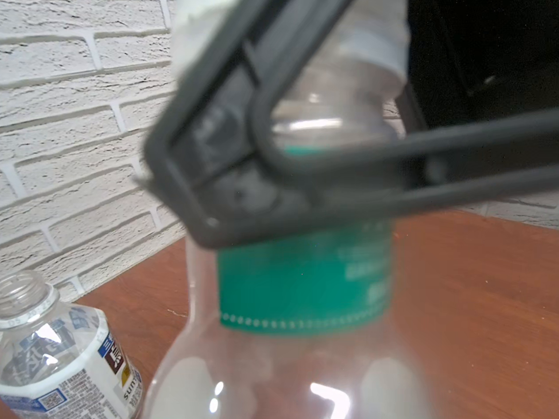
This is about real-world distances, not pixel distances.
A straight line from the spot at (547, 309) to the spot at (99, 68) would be 0.73 m long.
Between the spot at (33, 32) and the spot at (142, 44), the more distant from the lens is the spot at (142, 44).
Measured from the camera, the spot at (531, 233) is 0.49 m away.
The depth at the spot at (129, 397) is 0.21 m.
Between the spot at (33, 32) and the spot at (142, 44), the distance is 0.15 m.
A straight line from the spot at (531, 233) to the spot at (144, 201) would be 0.71 m long.
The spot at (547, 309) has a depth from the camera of 0.36 m.
